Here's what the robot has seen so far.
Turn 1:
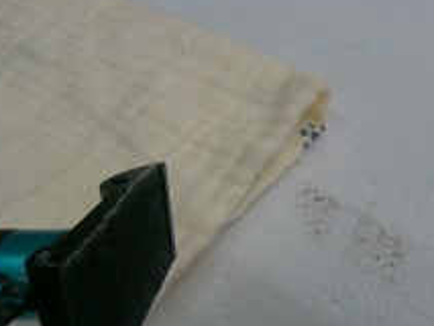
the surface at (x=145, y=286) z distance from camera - 9.2 cm
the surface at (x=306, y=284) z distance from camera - 15.0 cm
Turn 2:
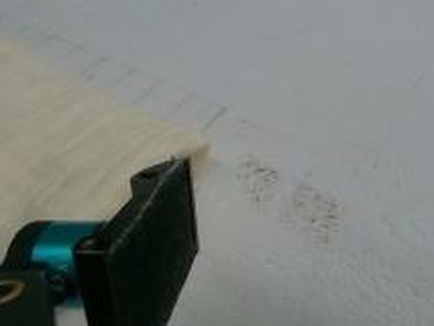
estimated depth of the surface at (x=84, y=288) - 7.1 cm
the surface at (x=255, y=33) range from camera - 25.9 cm
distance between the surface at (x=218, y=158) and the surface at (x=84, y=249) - 12.7 cm
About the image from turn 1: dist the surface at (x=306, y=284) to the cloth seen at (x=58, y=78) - 16.3 cm
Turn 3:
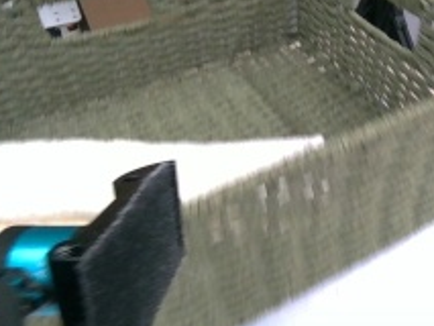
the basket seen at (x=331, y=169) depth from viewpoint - 19.4 cm
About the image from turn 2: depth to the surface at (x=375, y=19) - 26.3 cm
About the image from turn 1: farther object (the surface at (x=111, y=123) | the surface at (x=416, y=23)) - the surface at (x=416, y=23)
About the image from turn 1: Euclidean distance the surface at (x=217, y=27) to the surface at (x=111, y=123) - 9.0 cm
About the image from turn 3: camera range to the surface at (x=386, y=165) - 21.1 cm
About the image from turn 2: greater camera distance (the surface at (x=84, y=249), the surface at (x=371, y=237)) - the surface at (x=371, y=237)
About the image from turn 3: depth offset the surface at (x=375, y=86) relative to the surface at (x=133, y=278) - 28.0 cm
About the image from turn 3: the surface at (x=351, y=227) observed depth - 23.7 cm
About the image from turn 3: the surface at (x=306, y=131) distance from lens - 35.7 cm
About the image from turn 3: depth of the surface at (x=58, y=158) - 34.2 cm
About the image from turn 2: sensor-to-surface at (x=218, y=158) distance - 19.6 cm
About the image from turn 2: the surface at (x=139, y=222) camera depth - 7.9 cm
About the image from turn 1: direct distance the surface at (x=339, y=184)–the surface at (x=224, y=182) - 4.7 cm
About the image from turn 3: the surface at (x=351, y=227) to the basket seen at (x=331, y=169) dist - 5.9 cm
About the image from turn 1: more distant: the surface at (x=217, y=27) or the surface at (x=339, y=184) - the surface at (x=217, y=27)
